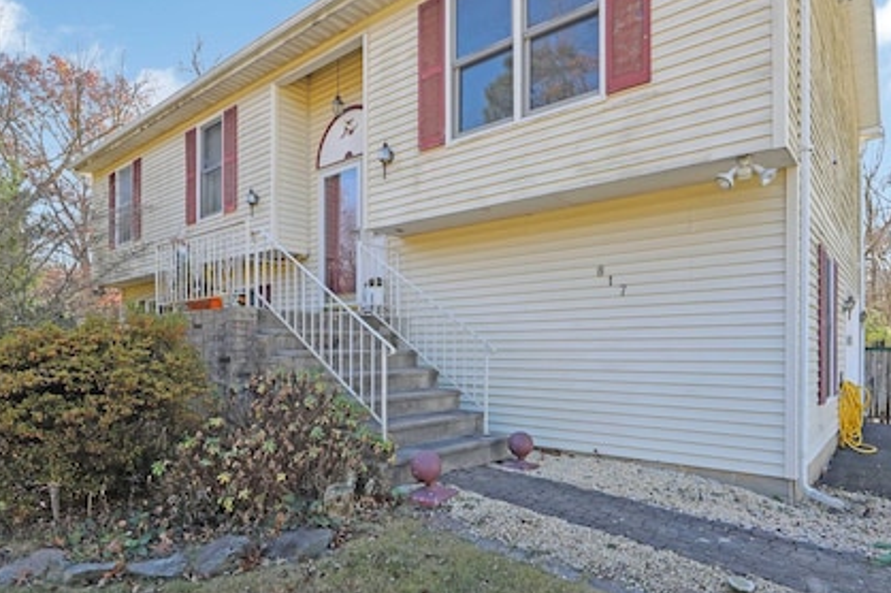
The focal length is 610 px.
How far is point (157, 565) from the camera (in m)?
3.381
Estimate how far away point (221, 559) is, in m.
3.480
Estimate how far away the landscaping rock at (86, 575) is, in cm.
333.6
